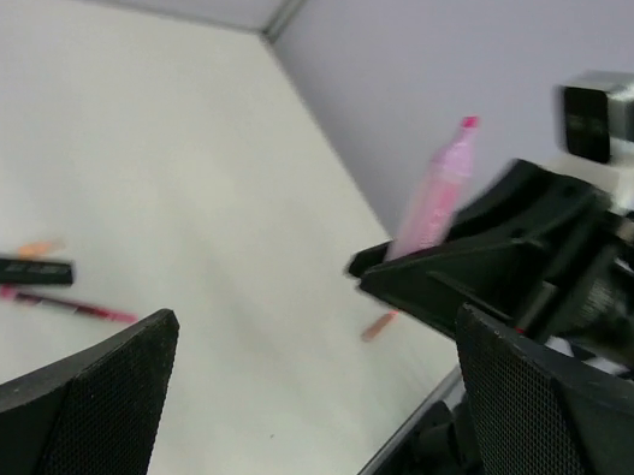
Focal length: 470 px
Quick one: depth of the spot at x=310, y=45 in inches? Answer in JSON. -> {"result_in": 36.1}
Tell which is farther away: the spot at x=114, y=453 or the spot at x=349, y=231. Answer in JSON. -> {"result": "spot at x=349, y=231"}
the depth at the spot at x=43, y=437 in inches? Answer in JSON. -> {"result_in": 3.0}
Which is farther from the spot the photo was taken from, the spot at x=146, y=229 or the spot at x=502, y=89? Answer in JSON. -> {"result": "spot at x=502, y=89"}
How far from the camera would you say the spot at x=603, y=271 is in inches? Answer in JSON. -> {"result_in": 9.0}
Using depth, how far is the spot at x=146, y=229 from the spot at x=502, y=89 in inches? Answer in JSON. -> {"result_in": 22.3}
